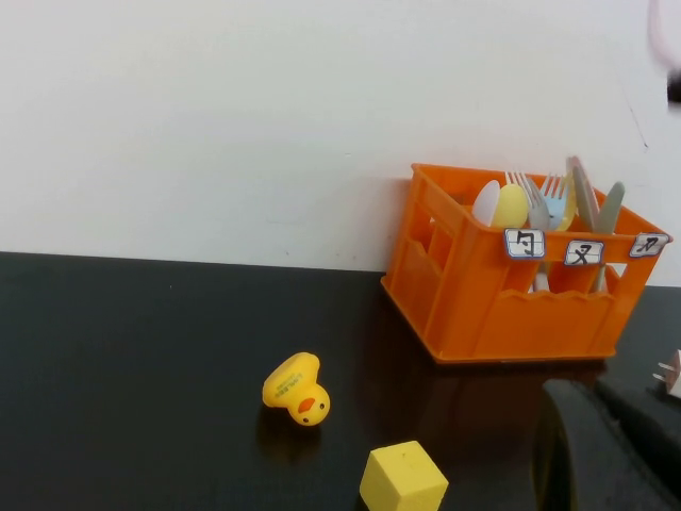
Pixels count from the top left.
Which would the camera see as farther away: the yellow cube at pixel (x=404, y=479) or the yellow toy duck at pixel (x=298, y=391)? The yellow toy duck sits farther back.
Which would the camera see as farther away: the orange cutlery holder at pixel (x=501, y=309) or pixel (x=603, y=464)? The orange cutlery holder at pixel (x=501, y=309) sits farther back.
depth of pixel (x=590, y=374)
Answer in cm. That's 61.4 centimeters.
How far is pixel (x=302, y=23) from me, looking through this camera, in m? The camera is 0.548 meters from pixel (x=302, y=23).
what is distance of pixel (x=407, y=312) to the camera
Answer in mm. Its depth is about 618 millimeters.
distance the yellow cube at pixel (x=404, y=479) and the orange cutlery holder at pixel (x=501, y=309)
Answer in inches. Around 8.4 inches.
